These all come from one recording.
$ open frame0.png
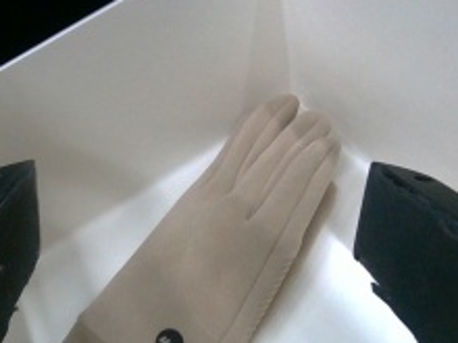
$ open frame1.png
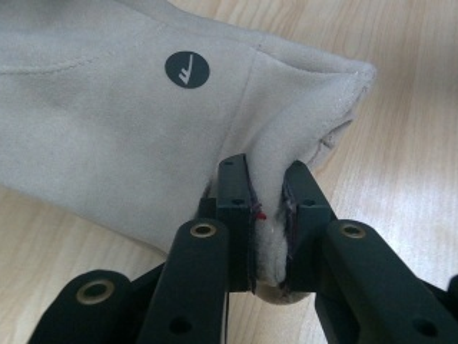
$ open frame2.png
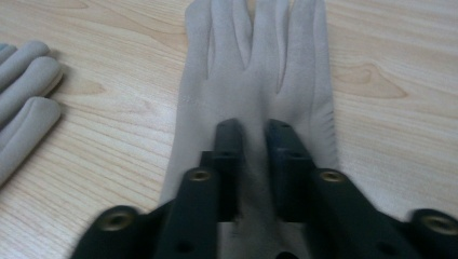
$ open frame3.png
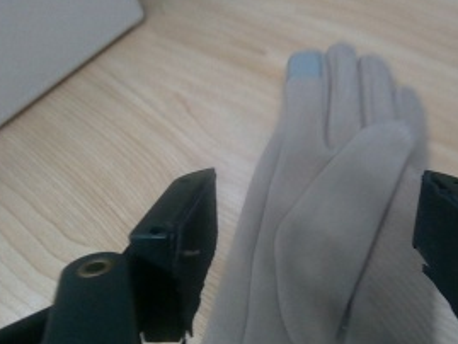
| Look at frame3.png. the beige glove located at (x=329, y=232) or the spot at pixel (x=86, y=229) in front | the beige glove located at (x=329, y=232) |
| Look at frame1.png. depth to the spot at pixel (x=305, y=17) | 25.0 centimetres |
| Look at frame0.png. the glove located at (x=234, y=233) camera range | 24.9 centimetres |
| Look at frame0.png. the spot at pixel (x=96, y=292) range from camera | 27.4 centimetres |
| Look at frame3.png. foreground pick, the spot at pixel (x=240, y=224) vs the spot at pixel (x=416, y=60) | the spot at pixel (x=240, y=224) |
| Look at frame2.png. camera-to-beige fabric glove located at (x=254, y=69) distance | 12.6 centimetres |
